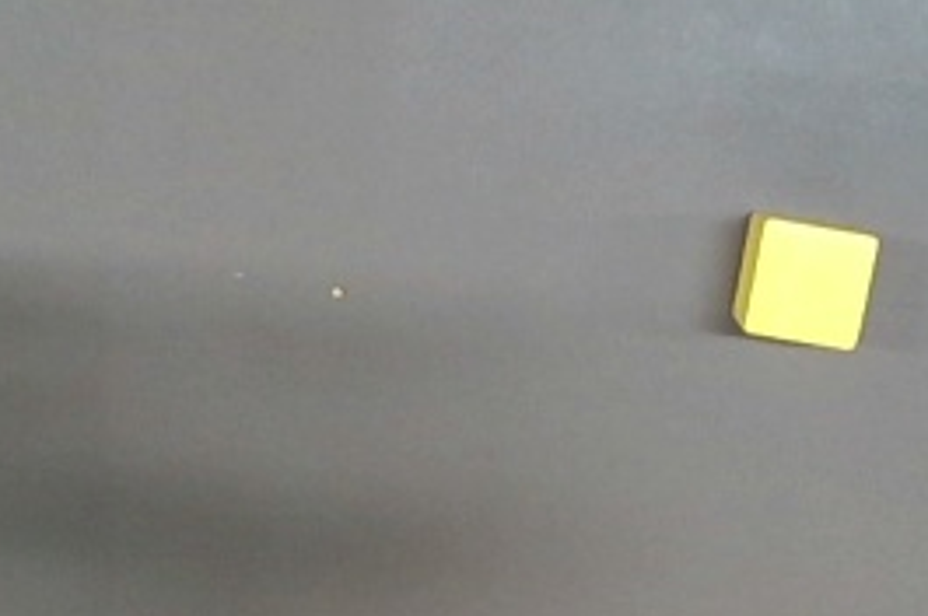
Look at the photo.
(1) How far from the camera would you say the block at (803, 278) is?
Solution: 57.9 centimetres
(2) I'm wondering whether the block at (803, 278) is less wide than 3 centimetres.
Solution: no
